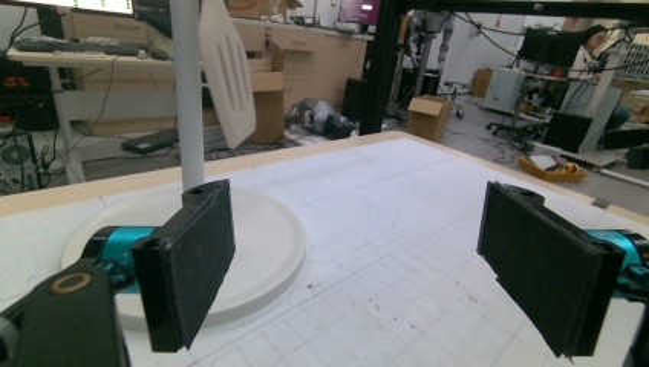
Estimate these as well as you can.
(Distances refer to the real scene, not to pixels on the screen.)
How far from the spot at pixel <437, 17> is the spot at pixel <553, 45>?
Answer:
1.18 metres.
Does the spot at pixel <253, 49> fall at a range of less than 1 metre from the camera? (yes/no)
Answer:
No.
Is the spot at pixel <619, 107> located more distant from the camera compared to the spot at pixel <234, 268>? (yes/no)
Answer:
Yes.
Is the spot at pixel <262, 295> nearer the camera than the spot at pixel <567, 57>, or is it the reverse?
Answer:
The spot at pixel <262, 295>.
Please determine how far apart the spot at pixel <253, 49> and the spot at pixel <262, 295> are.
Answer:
2.77 metres.
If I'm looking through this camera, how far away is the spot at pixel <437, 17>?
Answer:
3.35 metres.
